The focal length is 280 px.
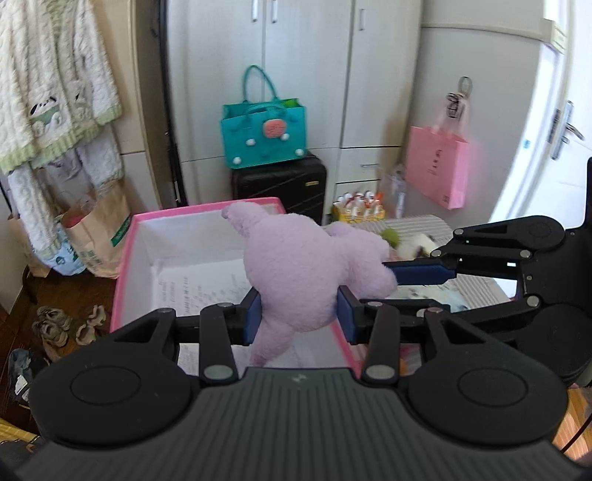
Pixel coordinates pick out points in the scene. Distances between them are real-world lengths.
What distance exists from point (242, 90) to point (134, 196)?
2.387 feet

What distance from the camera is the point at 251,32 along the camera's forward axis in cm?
81.2

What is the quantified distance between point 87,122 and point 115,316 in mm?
894

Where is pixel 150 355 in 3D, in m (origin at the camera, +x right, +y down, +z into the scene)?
(-0.040, 0.034, 0.061)

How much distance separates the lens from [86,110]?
0.697 meters

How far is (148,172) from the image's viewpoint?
3.716ft

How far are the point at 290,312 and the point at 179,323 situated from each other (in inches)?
2.49

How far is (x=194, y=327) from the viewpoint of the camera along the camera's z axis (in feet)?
0.308

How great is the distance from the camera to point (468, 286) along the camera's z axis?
41.2 centimetres

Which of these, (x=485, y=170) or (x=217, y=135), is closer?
(x=485, y=170)

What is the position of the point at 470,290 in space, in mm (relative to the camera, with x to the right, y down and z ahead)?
(300, 109, 403)

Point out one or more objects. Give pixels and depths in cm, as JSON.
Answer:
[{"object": "pink paper bag", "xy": [436, 167], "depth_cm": 96.4}, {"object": "purple plush toy", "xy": [296, 259], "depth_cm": 14.8}, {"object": "teal handbag", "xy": [264, 133], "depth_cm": 88.5}, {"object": "open pink box", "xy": [129, 252], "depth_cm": 27.8}, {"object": "black suitcase", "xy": [281, 185], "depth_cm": 98.8}]

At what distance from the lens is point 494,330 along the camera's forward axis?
4.10 inches

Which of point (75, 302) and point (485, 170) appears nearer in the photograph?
point (485, 170)

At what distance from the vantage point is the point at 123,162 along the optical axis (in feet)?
3.469

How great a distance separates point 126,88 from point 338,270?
1.182m

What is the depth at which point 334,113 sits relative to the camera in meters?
1.110

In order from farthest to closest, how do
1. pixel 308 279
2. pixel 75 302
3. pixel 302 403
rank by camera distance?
1. pixel 75 302
2. pixel 308 279
3. pixel 302 403
